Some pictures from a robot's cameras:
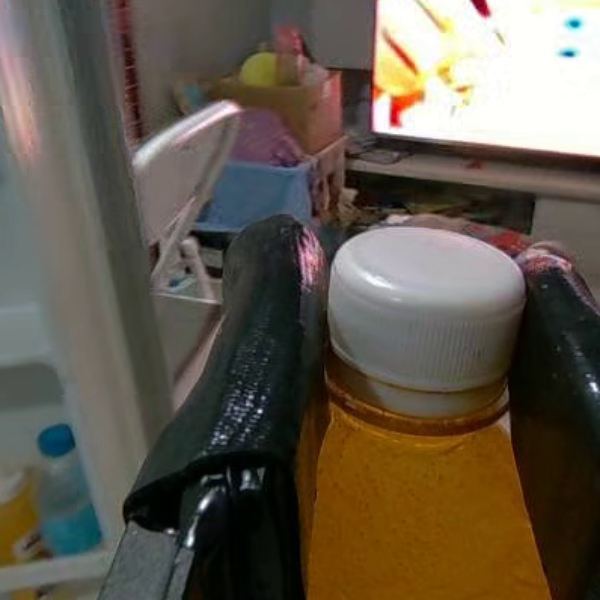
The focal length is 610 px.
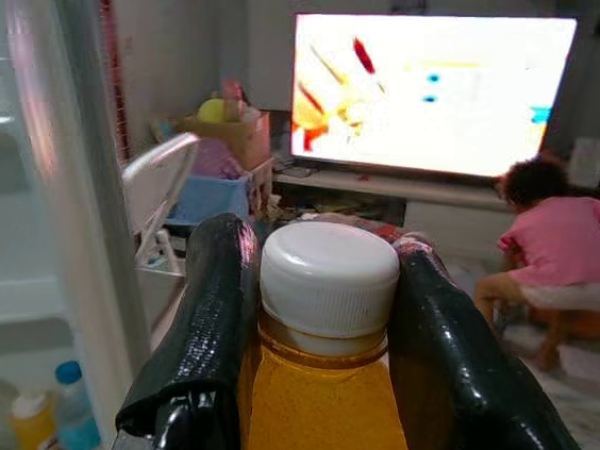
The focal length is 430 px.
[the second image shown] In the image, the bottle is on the left.
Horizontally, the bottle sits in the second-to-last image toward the left.
